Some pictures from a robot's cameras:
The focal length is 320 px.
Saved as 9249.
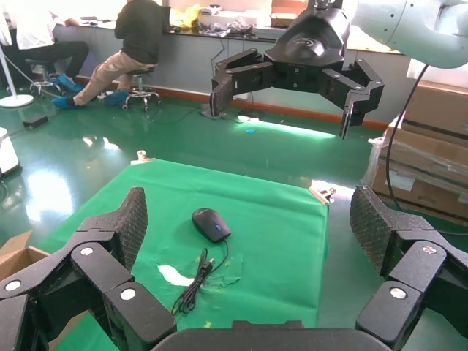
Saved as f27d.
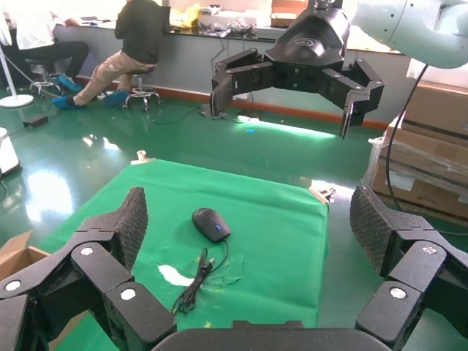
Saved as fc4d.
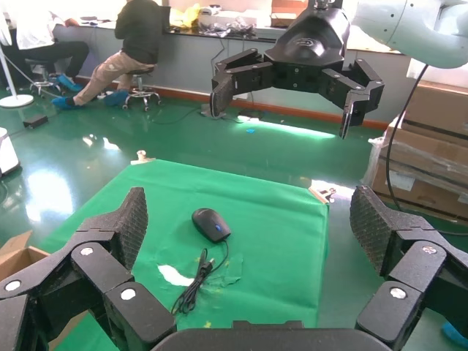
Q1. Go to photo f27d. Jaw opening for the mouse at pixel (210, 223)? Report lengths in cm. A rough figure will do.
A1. ~6 cm.

